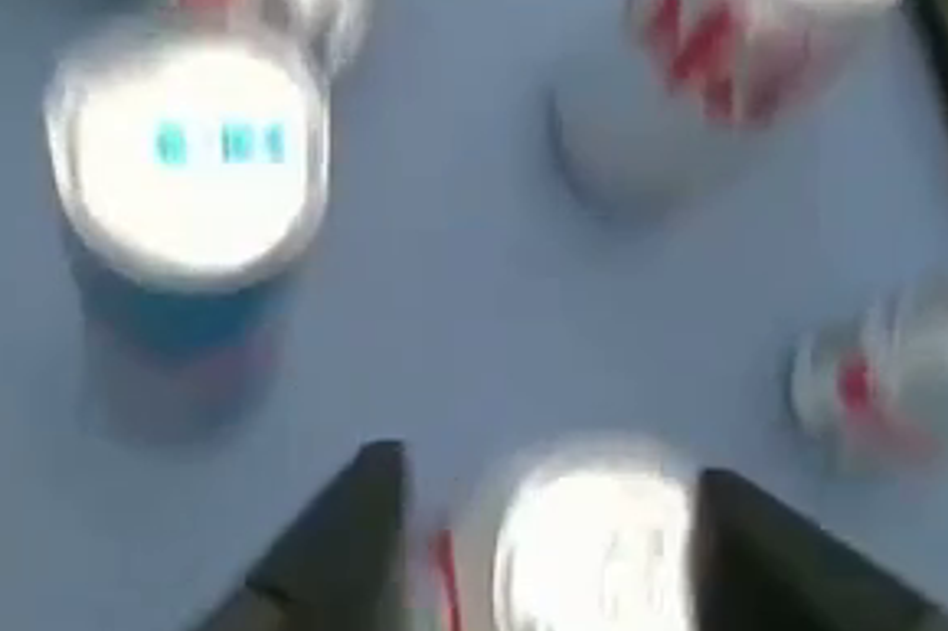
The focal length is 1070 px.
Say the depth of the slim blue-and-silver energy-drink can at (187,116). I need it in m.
0.195 m
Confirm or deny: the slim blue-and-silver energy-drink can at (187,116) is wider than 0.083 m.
nope
